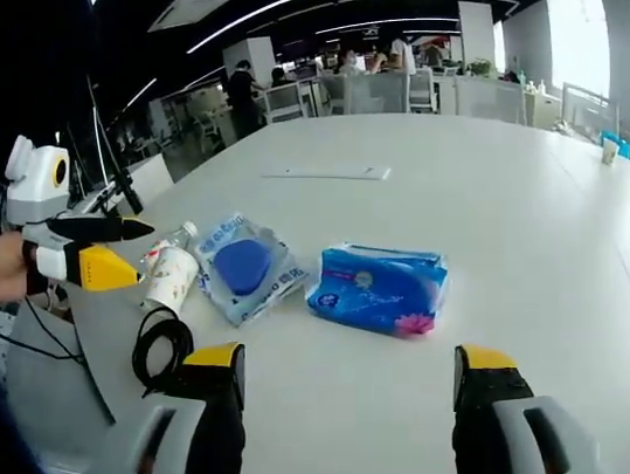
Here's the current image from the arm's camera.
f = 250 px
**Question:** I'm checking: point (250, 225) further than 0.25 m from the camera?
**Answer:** Yes.

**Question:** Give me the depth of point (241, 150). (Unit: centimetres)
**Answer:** Around 87.4 cm.

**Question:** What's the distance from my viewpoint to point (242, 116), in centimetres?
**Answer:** Around 330.2 cm.

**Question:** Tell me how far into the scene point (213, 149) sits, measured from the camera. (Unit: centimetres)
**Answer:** Around 408.3 cm.

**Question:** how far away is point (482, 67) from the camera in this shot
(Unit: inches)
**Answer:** Around 82.0 in.

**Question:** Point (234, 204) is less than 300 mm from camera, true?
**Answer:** No.

